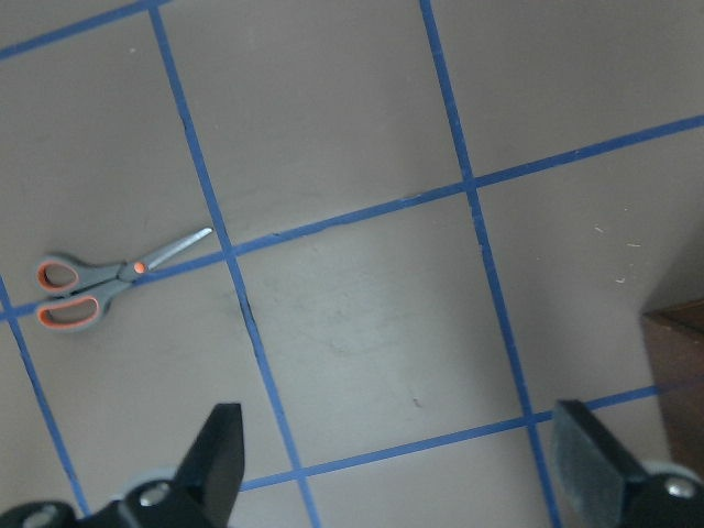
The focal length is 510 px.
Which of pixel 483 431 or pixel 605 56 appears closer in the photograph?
pixel 605 56

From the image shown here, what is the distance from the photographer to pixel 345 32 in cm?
47.2

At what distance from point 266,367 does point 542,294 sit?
0.279 metres

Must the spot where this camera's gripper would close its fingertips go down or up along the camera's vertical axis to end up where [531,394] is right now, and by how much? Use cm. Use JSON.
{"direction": "down", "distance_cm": 6.9}

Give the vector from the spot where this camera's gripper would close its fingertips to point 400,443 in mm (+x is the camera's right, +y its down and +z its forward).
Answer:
(32, 123, 348)

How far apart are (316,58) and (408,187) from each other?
0.148 metres

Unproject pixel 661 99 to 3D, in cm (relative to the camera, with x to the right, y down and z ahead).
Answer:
(27.5, -14.7, 45.8)

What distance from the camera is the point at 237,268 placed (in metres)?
0.502

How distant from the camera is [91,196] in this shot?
1.664 ft

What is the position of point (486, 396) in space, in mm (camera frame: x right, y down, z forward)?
(127, 131, 497)

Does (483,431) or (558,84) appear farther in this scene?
(483,431)

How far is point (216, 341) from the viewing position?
0.511 m

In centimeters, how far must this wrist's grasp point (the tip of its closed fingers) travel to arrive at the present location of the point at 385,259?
33.6

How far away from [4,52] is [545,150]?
1.739ft

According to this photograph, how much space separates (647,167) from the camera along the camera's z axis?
18.28 inches

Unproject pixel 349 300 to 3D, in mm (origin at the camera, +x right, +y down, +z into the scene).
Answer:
(-7, 37, 497)

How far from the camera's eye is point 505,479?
19.88 inches

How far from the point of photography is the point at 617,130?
463 mm

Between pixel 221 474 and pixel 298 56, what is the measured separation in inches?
16.96

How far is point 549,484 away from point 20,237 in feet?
1.924

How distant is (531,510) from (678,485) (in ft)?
1.535

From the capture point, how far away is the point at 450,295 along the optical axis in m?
0.489

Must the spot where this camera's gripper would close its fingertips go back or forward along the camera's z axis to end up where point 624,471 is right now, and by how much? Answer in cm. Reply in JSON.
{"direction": "back", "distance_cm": 4.9}

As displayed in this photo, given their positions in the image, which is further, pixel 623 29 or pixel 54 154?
pixel 54 154

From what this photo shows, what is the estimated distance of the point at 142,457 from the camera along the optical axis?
52.9 cm
